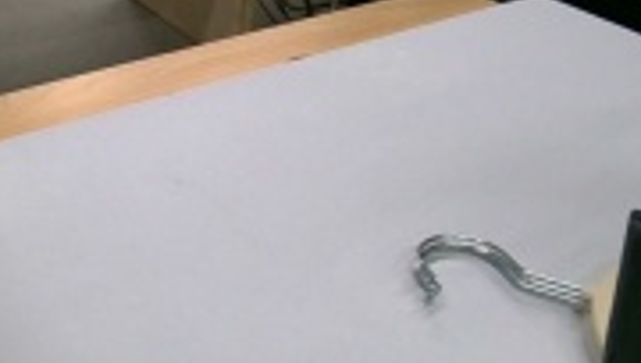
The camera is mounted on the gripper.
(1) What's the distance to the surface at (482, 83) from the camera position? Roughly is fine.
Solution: 59 centimeters.
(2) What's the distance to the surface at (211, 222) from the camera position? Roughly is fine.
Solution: 42 centimeters.
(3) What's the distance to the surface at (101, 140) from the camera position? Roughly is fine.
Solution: 48 centimeters.
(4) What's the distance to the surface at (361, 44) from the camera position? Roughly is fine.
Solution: 64 centimeters.
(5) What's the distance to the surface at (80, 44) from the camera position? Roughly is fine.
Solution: 193 centimeters.
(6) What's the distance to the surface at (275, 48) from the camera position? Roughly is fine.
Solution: 65 centimeters.
